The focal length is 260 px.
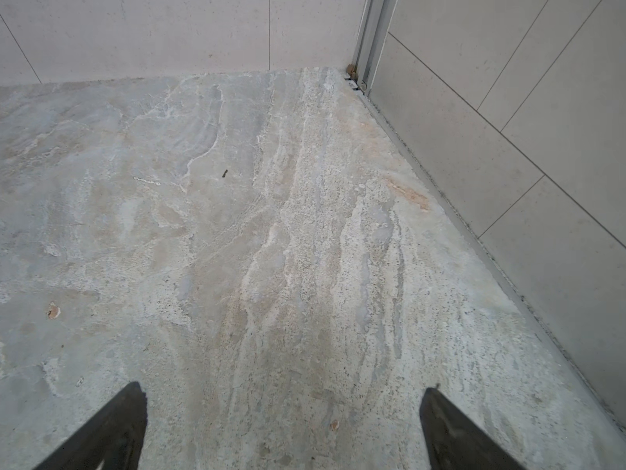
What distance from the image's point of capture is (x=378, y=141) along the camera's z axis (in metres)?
0.321

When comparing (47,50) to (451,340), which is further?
(47,50)

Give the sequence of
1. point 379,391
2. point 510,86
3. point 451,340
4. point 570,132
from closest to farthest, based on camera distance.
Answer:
point 379,391, point 451,340, point 570,132, point 510,86

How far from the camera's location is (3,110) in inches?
10.86

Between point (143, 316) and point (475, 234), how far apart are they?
0.342 metres

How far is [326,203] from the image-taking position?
0.831 ft

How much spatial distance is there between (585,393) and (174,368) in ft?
0.980

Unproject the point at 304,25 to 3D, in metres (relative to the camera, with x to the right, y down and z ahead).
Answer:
(-0.014, -0.271, 0.379)

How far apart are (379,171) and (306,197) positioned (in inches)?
3.55

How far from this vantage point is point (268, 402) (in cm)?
15.6

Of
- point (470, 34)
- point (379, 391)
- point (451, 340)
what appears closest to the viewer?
point (379, 391)

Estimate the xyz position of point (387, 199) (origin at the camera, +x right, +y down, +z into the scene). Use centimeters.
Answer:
(7.2, -3.1, 26.7)

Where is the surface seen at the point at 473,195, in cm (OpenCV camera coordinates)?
(18.0, -4.1, 31.4)

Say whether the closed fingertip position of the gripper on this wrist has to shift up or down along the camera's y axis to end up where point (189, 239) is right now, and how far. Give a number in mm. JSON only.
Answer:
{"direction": "up", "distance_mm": 51}

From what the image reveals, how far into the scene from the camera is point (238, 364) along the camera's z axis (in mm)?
166

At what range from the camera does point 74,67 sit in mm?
320

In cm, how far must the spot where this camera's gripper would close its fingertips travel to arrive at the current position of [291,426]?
7.9

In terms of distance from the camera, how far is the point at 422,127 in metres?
0.364

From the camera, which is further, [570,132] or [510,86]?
[510,86]

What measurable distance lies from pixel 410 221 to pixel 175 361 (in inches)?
8.66

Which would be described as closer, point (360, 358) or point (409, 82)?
point (360, 358)

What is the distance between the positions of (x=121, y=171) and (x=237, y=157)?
11.1 cm

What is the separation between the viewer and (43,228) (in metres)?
0.201

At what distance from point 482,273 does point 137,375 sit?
0.884 ft

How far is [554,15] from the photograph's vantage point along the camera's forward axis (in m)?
0.226

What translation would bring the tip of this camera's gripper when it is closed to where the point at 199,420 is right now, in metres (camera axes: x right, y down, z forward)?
(-0.059, 0.047, 0.055)

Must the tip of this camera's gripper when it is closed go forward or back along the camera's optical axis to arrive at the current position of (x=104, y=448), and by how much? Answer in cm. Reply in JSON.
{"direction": "back", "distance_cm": 3.1}
